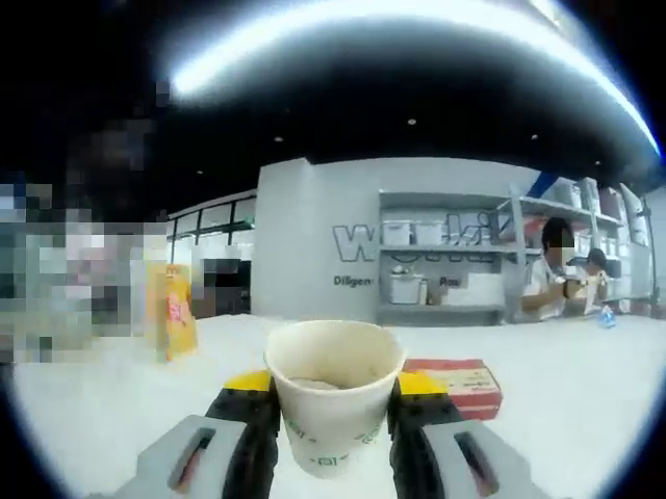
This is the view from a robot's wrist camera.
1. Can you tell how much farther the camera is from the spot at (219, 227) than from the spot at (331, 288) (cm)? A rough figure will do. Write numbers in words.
One hundred twenty-three centimetres
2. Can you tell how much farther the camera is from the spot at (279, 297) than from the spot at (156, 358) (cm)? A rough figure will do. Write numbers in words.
Two hundred forty-one centimetres
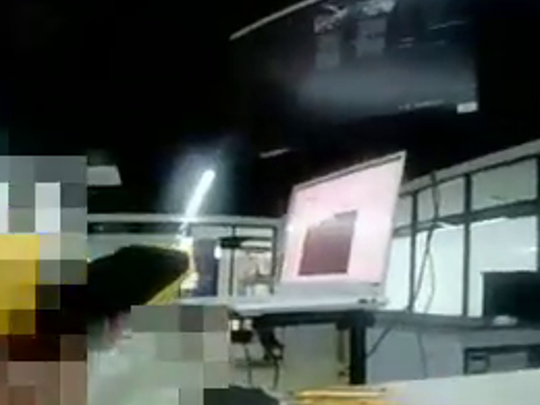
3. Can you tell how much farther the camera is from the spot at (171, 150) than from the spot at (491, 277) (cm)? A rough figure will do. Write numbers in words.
One hundred ten centimetres
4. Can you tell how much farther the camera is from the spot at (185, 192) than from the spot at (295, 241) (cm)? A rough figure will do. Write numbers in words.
Four hundred forty-one centimetres
